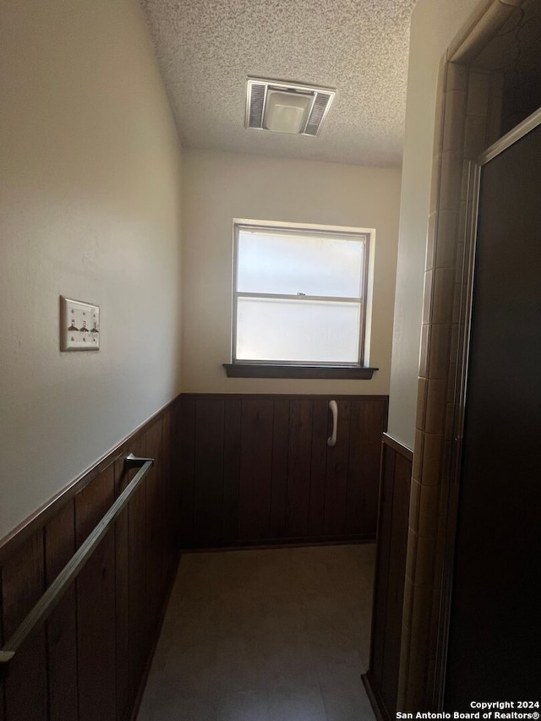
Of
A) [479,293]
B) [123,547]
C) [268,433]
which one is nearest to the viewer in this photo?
[479,293]

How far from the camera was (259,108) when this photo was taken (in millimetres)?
1525

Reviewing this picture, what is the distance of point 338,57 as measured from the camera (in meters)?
1.23

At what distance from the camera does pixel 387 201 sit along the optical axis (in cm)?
206

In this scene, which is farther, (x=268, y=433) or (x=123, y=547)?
(x=268, y=433)

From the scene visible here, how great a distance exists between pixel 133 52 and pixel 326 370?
5.72 feet

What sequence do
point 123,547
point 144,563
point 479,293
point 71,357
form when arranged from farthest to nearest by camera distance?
1. point 144,563
2. point 123,547
3. point 479,293
4. point 71,357

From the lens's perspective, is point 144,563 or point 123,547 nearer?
point 123,547

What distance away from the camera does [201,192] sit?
194 cm

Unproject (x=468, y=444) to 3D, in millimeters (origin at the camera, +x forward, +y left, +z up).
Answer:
(878, -571, -241)

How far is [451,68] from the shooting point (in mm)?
831

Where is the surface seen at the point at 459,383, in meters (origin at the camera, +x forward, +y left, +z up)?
(0.89, -0.55, -0.07)

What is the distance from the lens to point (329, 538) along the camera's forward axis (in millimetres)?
2139

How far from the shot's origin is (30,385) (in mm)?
560

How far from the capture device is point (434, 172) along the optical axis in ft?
2.89

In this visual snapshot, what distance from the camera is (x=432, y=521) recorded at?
3.02 feet

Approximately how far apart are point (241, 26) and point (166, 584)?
253cm

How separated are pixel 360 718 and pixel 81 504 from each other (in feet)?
4.39

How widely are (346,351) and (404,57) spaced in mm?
1500

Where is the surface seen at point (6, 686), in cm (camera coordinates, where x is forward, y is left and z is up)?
(49, 43, -53)

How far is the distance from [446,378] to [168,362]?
1304mm

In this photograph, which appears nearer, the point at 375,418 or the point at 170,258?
the point at 170,258

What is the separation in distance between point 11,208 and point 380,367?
2062mm
